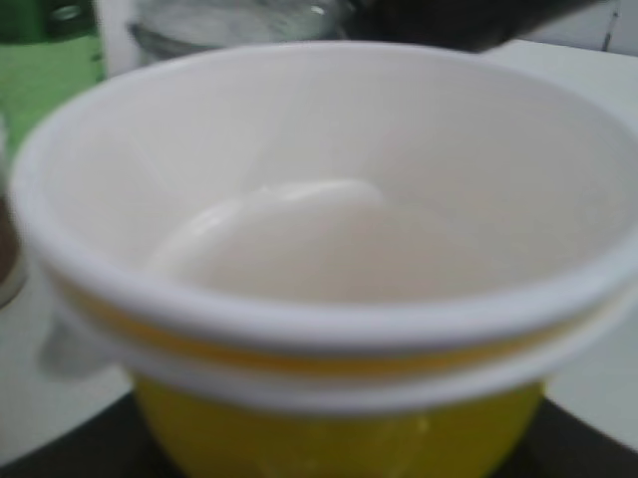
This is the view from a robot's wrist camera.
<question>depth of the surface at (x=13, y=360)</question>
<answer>7.4 inches</answer>
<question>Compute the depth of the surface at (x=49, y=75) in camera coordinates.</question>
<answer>9.3 inches</answer>
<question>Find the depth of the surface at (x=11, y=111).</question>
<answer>9.3 inches</answer>
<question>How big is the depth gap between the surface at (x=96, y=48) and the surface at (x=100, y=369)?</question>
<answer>2.5 inches</answer>
